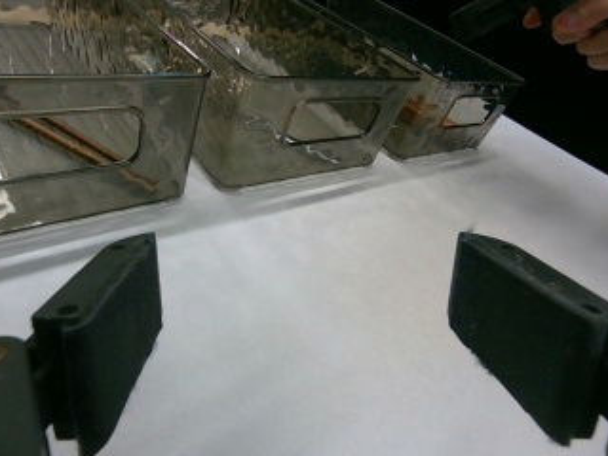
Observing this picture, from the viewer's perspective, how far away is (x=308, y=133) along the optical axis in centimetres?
35.2

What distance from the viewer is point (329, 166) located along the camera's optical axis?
0.30m

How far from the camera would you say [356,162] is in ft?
1.07

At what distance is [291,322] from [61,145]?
0.548 feet

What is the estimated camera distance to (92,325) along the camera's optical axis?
0.06 m

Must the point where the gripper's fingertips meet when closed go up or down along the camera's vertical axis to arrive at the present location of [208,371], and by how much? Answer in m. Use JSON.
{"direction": "down", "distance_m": 0.050}

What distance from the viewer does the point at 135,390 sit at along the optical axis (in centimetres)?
14.8

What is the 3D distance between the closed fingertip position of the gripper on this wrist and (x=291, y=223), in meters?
0.14

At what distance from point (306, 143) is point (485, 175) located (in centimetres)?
22.1

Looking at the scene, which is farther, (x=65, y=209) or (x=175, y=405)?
(x=65, y=209)

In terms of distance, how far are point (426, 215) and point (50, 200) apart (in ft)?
0.81

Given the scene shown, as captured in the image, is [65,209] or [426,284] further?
[426,284]

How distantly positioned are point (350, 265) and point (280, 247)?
4.3cm

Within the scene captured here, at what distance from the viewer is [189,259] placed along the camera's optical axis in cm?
20.5

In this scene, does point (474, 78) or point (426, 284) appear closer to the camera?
point (426, 284)

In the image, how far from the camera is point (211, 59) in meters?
0.23

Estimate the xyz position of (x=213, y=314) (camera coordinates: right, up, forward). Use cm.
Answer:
(-4.1, -3.9, 18.5)

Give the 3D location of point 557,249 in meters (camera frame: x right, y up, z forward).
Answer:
(0.202, -0.018, 0.343)

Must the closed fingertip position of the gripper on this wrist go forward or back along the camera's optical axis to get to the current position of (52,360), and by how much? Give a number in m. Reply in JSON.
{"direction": "back", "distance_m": 0.054}

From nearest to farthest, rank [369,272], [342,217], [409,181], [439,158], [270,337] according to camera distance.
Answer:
[270,337]
[369,272]
[342,217]
[409,181]
[439,158]

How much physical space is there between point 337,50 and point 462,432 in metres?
0.31

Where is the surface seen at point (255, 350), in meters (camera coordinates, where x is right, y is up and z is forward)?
(-0.021, -0.054, 0.179)

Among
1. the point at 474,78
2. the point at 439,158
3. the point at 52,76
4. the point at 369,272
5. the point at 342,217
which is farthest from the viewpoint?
the point at 474,78

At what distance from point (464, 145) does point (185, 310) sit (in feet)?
1.15

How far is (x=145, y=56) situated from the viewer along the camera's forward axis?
237mm

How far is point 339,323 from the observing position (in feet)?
0.68

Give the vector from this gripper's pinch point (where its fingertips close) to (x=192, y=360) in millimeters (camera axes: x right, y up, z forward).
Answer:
(-46, -46, 51)
